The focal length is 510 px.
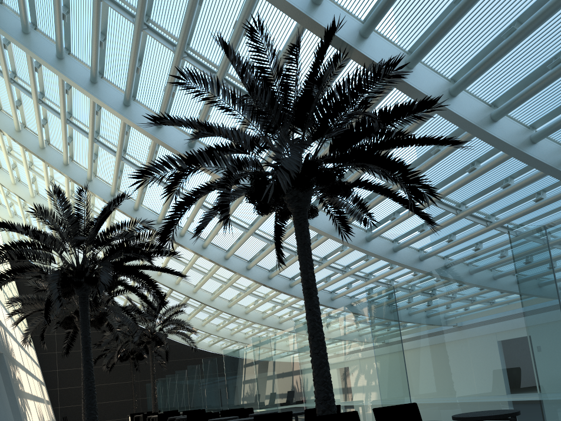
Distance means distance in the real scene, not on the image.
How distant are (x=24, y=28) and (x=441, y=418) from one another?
43.3 feet

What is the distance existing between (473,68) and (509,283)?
15.4 ft

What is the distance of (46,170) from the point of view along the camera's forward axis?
68.0 feet

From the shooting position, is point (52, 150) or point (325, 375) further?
point (52, 150)

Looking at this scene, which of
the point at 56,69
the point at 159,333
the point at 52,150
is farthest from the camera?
the point at 159,333

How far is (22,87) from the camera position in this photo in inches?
655

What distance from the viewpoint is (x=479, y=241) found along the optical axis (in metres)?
15.0

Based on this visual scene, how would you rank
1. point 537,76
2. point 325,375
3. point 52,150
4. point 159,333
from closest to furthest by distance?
point 325,375
point 537,76
point 52,150
point 159,333

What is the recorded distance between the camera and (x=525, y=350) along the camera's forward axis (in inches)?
219

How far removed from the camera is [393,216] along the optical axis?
1422 centimetres

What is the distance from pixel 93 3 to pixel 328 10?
5333 mm

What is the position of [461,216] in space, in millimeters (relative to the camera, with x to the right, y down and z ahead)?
(4527, 170, 13090)

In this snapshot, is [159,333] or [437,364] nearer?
[437,364]

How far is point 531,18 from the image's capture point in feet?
27.0

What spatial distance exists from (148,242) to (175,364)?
2590cm

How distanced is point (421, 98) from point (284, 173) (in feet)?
13.6

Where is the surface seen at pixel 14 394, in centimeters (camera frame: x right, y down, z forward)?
(-770, 524, 1407)

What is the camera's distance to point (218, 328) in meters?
30.7

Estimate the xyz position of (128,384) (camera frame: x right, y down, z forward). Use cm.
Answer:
(-1065, 1194, 3419)

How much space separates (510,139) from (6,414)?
12309 millimetres

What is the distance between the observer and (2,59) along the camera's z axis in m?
15.6

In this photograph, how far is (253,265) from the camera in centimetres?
1975

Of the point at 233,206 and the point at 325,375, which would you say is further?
the point at 233,206
